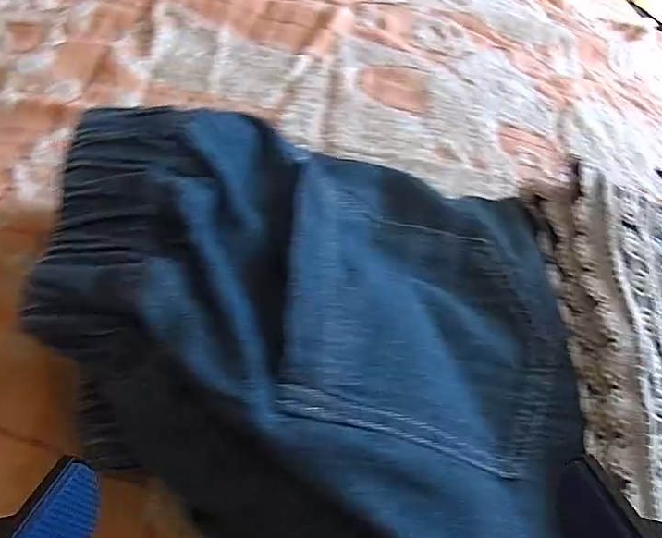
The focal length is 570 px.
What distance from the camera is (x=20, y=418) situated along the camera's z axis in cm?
14.9

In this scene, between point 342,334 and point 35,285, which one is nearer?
point 35,285

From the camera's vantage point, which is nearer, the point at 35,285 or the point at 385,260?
the point at 35,285

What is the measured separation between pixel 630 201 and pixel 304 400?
20.6 centimetres

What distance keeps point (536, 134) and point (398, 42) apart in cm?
11.6

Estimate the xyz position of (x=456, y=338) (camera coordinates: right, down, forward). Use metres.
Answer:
(0.045, 0.025, 0.200)

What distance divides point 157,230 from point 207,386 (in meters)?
0.046

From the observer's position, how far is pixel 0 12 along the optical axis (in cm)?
28.8

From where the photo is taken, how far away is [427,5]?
487 millimetres

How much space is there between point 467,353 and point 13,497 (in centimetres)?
15.8

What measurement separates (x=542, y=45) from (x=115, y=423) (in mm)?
482

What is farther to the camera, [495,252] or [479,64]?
[479,64]

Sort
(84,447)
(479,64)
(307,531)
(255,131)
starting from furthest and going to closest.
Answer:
1. (479,64)
2. (255,131)
3. (84,447)
4. (307,531)

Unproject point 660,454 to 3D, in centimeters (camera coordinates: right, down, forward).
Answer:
(13.0, 7.0, 18.8)

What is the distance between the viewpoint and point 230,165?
17.0 centimetres

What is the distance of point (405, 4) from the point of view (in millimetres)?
414

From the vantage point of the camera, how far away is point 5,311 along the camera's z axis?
0.165 m

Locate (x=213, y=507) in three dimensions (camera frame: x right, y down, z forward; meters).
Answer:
(-0.030, 0.060, 0.132)

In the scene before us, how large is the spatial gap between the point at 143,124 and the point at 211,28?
19.4 centimetres

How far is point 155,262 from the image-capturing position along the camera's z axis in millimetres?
137

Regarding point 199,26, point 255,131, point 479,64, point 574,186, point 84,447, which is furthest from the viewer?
point 479,64

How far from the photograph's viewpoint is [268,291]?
154 millimetres

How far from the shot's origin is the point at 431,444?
153mm
